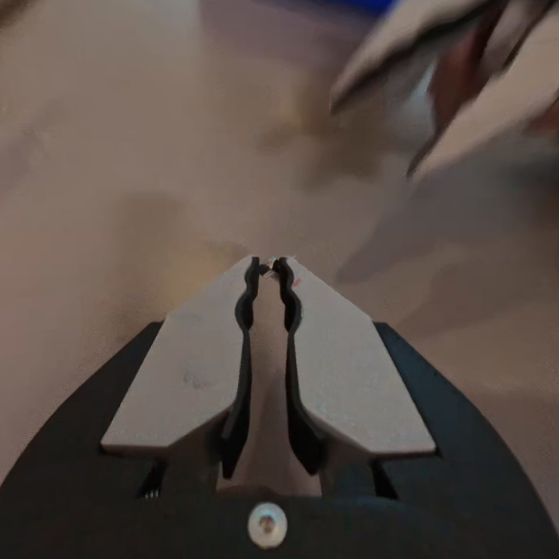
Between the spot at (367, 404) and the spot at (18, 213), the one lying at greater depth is the spot at (18, 213).
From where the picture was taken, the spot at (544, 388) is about 225 millimeters away.
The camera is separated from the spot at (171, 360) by 81 millimeters.
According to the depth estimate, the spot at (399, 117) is 324 millimeters from the camera.
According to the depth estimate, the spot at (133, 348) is 85 millimeters from the camera.
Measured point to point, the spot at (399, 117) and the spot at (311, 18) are 162 millimeters apart.
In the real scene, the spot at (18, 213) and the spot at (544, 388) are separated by 394 millimeters, point to point.
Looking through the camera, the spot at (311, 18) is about 379 millimeters away.
